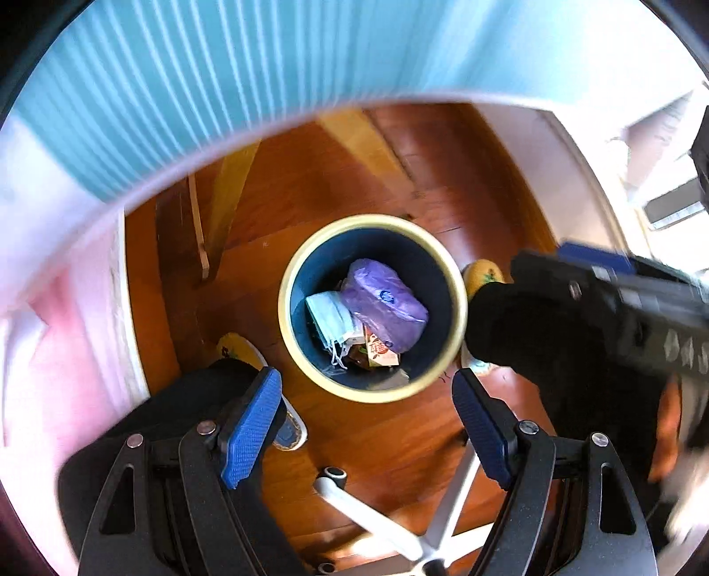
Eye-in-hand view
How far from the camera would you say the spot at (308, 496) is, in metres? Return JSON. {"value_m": 0.518}
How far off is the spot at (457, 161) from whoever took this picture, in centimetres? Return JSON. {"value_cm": 68.4}
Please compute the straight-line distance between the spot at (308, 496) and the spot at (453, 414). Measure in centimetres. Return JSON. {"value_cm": 40.2}
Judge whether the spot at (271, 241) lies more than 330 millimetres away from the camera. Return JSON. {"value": true}
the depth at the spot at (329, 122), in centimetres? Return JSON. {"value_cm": 23.1}
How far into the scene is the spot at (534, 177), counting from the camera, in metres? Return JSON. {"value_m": 0.588}
